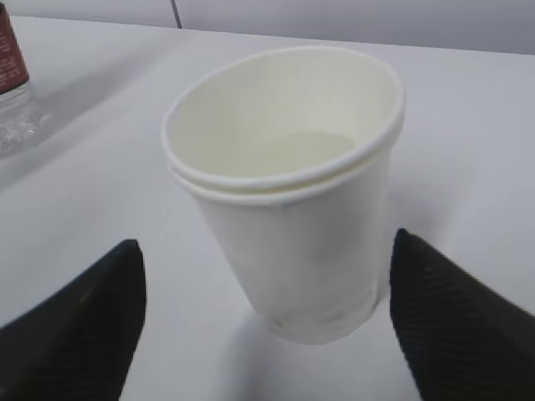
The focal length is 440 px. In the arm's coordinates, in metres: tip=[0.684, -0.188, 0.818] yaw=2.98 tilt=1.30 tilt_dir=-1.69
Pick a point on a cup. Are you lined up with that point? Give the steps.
Cup: at (287, 196)
Going straight down, the gripper lands at: (291, 366)
Offset right in the image ≈ 0.007 m
Offset up in the image ≈ 0.012 m
Image right, in the arm's axes = (cos(yaw), sin(yaw)) = (cos(2.98), sin(2.98)) = (-0.987, 0.161)
Image up, in the arm's axes = (-sin(yaw), cos(yaw)) = (-0.161, -0.987)
Move = offset right · image right + offset up · image up = 0.007 · (-0.987, 0.161) + 0.012 · (-0.161, -0.987) = (-0.009, -0.011) m
Goal = tip + move = (0.684, -0.188) + (-0.009, -0.011) = (0.675, -0.199) m
Length of the move = √((-0.009)² + (-0.011)²) = 0.014 m
Lined up (within 0.02 m)? 0.014 < 0.02, so yes
